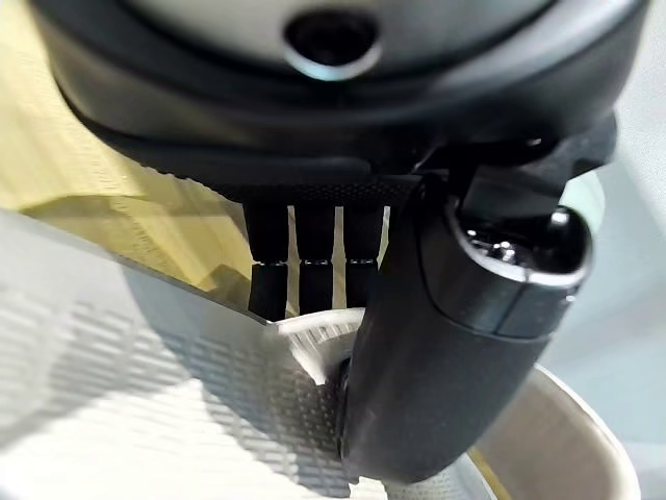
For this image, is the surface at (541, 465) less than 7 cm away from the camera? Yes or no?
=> No.
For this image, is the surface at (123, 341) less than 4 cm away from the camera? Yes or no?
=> No.
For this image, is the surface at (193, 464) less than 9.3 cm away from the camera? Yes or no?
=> Yes.
